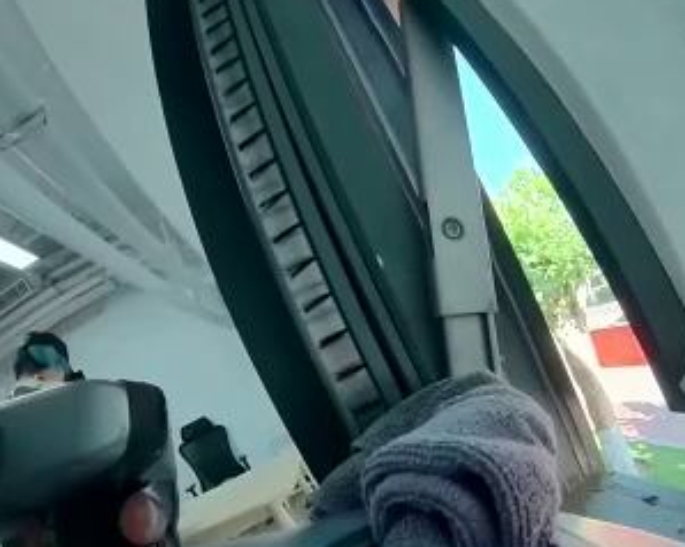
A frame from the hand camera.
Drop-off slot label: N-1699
<question>What's the depth to the cloth at pixel (x=458, y=527)? No need to be exact. Don't use digits.</question>
<answer>six centimetres</answer>
<question>Find the depth of the ribbed dark frame rail at pixel (x=281, y=260). No need to be exact. Don't use digits.</question>
<answer>sixteen centimetres</answer>
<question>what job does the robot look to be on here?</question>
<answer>Probably wiping with a cloth</answer>
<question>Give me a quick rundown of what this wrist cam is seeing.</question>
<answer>The view is tilted, with a dark ribbed frame running down the middle and a bunched grey cloth at its lower end. On the left is a white-walled room with exposed ceiling ducts, a black office chair and a person partly hidden behind grey and black equipment. On the right, a gap shows a green tree and blue sky.</answer>
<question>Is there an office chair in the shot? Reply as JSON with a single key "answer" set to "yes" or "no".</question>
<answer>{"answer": "yes"}</answer>
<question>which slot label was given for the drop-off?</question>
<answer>N-1699</answer>
<question>Straight-line distance, pixel (x=226, y=102) to pixel (x=591, y=529)? No need to be exact. Don't use digits.</question>
<answer>twenty-two centimetres</answer>
<question>Find the distance between the cloth at pixel (x=458, y=527) and the ribbed dark frame rail at pixel (x=281, y=260). No need to be exact. Don't use digits.</question>
<answer>thirteen centimetres</answer>
